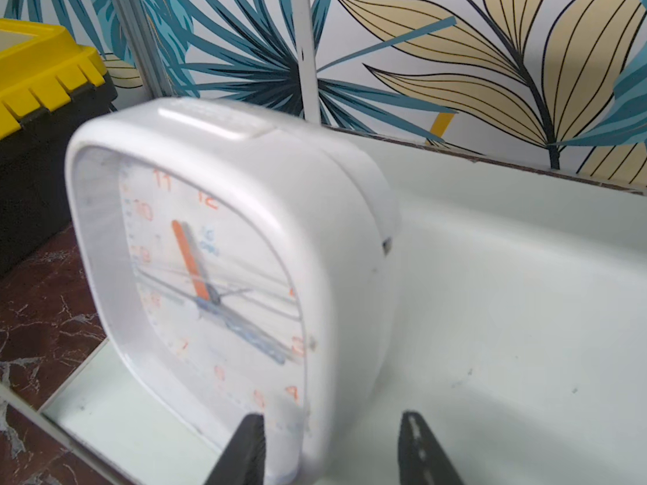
**Question:** I need the actual distance from the spot at pixel (320, 441) to the spot at pixel (277, 94), not the on-screen one. (Unit: inches) Roughly is fine.
**Answer:** 23

**Question:** How far does the spot at pixel (277, 470) lie from the point of view of this shot, in inches? Roughly is fine.
**Answer:** 4

**Question:** Quick one: depth of the spot at pixel (277, 94), in inches? Roughly is fine.
**Answer:** 24

**Question:** What distance is the spot at pixel (320, 441) from the camera at, in inches? Roughly is fine.
**Answer:** 4

**Question:** depth from camera for the spot at pixel (477, 13)
(Unit: inches) Roughly is fine.
**Answer:** 17

**Question:** How much more distant from the viewpoint is the spot at pixel (276, 356) than the spot at pixel (184, 173), in inches? Roughly is fine.
**Answer:** 1

**Question:** what depth is the spot at pixel (596, 305) at
(Unit: inches) Roughly is fine.
**Answer:** 6

